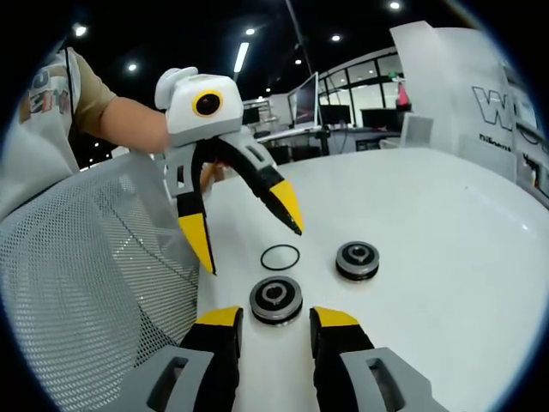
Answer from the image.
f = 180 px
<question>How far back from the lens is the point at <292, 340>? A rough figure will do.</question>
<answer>0.11 metres</answer>
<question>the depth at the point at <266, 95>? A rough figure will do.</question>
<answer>4.06 metres</answer>
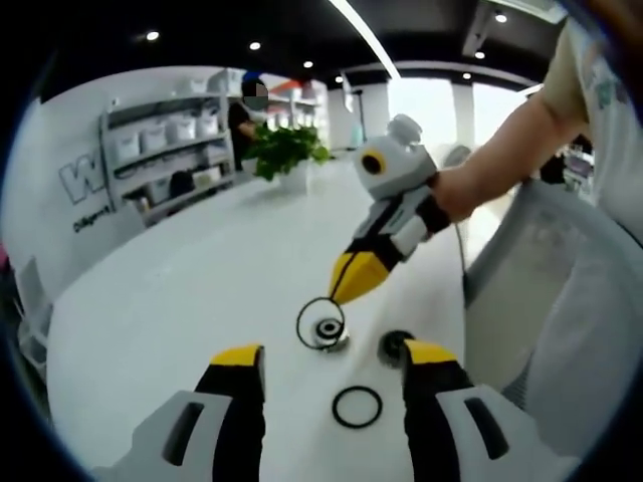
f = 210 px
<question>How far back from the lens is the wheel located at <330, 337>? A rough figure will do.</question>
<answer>0.21 metres</answer>
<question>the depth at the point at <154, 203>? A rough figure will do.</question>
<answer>1.61 metres</answer>
